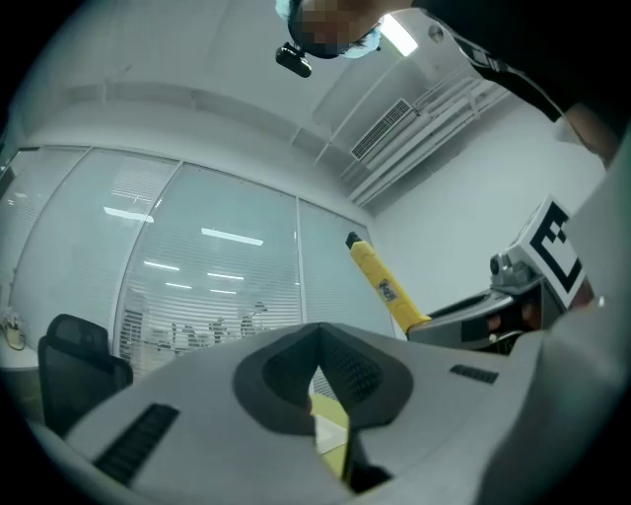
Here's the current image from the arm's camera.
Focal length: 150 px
> The knife seen at (382, 284) is less than 83 millimetres from camera, true?
No.
> depth of point (192, 315)
Approx. 585 millimetres.
> Need depth of point (220, 125) from the camera.
Approx. 1250 millimetres.
> Which one is closer to the lens, point (212, 176) or point (312, 183), in this image?
Point (212, 176).
> I'd like the distance from the camera to point (385, 205).
Approx. 2046 millimetres.
> So how far away from us is point (244, 249) in this picture?
Approx. 906 millimetres.
> Estimate depth: point (251, 259).
Approx. 906 millimetres.
